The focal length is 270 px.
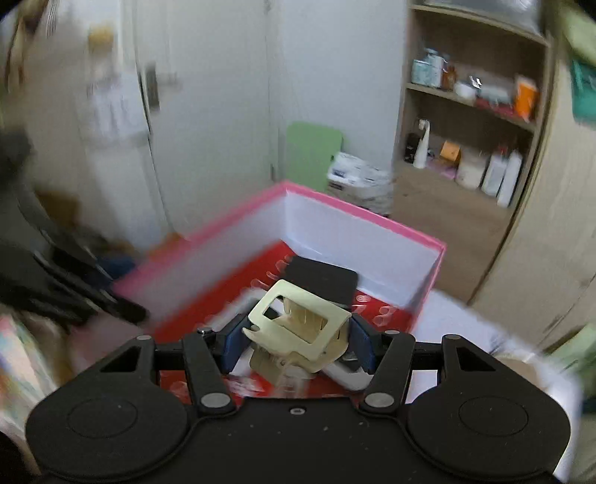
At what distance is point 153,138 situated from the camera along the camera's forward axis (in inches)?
39.78

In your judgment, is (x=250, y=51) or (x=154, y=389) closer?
(x=154, y=389)

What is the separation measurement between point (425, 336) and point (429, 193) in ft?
2.473

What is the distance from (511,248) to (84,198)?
162.4 cm

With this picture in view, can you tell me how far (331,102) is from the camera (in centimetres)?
130.3

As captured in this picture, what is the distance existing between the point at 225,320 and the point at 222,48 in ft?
4.353

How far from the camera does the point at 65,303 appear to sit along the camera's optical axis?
0.408ft

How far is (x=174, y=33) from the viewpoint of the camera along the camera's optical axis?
0.798 m

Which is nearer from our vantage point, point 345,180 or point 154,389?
point 154,389

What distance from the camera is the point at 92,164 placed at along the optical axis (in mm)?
840

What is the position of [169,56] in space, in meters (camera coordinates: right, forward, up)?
(-0.530, 0.847, 0.840)

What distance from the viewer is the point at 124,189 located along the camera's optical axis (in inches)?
39.85

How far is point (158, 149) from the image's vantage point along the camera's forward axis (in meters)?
1.051

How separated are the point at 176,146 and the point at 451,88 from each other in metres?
1.164

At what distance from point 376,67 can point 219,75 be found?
0.748 meters

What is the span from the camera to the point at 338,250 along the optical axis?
1.097 ft

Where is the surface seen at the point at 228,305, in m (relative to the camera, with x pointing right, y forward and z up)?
(-0.070, 0.286, -0.053)

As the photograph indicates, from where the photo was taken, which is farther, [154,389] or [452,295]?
[452,295]

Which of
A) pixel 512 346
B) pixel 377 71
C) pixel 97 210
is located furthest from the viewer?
pixel 377 71

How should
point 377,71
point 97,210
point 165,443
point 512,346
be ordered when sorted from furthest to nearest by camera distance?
point 377,71 > point 97,210 > point 512,346 > point 165,443

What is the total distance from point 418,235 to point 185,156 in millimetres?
1219

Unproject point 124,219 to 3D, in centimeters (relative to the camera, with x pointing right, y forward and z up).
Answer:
(-77.1, 107.4, 16.1)

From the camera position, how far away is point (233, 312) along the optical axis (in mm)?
275
